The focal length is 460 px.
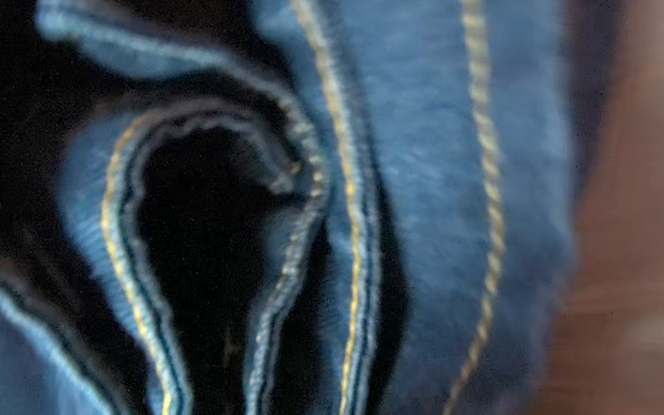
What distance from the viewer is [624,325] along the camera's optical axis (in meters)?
0.074

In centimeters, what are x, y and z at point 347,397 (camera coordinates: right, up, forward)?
(0.3, -3.5, 9.2)

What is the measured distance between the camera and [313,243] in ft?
0.318

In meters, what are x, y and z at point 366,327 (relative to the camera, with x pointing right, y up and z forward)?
(0.007, -0.022, 0.092)

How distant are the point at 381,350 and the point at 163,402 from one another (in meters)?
0.048

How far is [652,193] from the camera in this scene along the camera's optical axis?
0.231 feet

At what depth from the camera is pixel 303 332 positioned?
10.0cm

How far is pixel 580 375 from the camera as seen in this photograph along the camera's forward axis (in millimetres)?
79

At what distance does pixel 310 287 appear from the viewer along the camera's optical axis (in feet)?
0.325

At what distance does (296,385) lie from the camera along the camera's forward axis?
0.101 metres

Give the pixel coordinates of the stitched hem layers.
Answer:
[430, 150]

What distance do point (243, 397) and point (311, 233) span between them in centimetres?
3.7

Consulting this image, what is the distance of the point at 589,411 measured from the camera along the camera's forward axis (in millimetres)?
77
